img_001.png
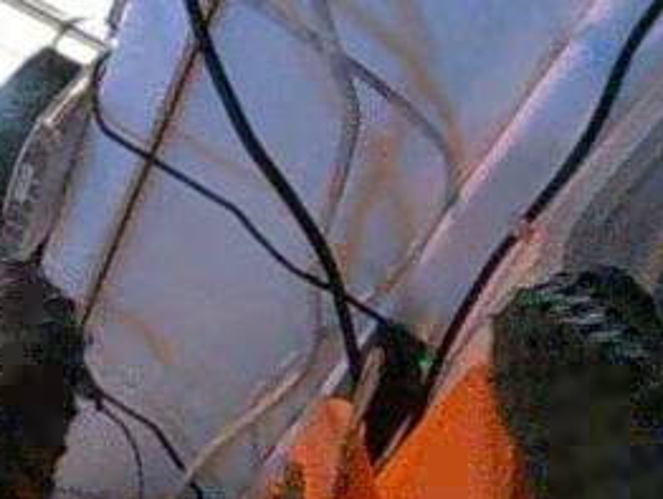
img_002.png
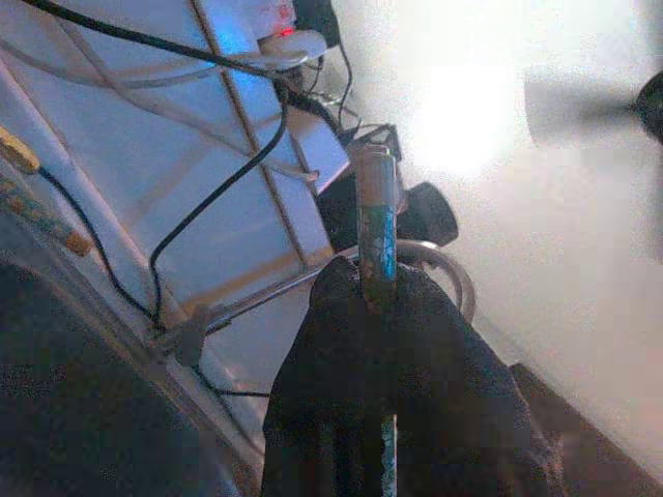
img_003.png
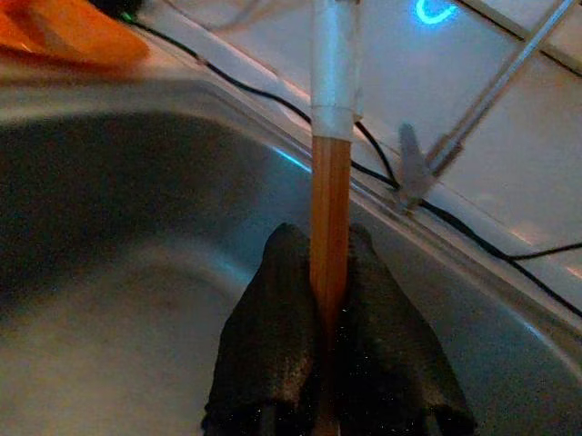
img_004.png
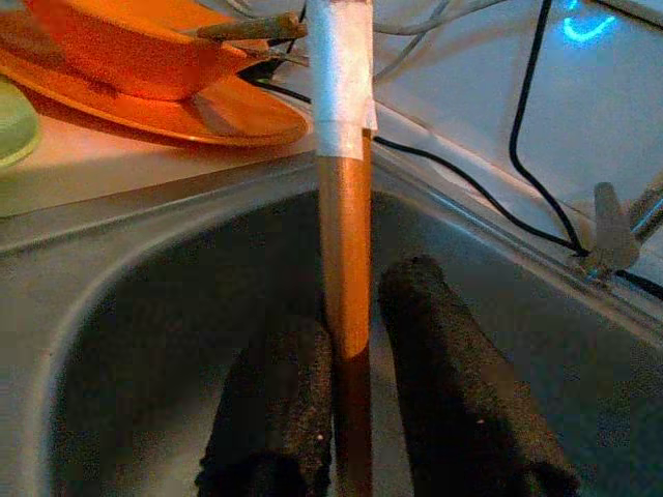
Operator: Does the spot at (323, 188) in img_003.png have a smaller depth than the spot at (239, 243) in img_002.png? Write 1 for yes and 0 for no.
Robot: 1
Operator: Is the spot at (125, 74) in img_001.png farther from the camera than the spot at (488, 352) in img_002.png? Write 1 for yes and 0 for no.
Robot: 1
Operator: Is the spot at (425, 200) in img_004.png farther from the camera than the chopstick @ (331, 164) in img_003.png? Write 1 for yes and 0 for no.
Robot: 1
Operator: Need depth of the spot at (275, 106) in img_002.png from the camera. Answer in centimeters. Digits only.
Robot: 41
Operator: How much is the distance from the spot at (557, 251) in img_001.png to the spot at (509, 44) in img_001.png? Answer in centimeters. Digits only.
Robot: 10
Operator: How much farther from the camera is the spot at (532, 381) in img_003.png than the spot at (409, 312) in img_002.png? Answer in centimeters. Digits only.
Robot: 25
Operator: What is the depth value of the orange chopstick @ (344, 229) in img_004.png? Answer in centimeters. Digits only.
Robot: 8
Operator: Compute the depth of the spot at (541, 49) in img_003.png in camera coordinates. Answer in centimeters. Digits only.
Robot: 34
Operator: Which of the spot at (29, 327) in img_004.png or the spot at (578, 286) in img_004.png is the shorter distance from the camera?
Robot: spot at (29, 327) in img_004.png
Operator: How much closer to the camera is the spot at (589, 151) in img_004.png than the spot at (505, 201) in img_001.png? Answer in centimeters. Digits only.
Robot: 13
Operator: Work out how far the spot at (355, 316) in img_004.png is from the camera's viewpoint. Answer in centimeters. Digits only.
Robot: 8
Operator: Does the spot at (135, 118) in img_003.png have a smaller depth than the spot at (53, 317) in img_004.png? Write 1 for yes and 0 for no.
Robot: 0
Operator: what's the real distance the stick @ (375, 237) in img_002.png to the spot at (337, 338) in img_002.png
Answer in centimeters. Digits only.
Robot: 2
